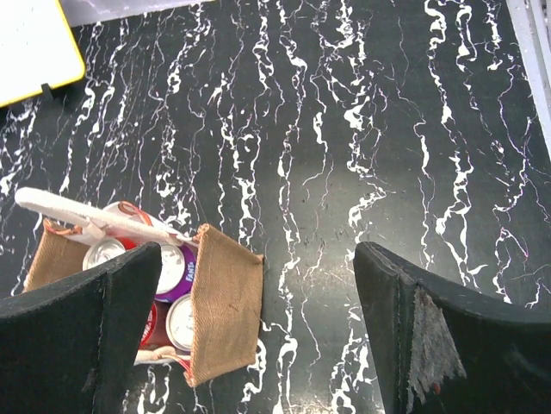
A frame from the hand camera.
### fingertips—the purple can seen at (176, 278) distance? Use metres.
0.224m.

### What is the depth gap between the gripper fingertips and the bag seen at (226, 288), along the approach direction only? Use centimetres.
7.9cm.

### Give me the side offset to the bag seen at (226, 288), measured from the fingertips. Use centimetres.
Left: 4.1cm.

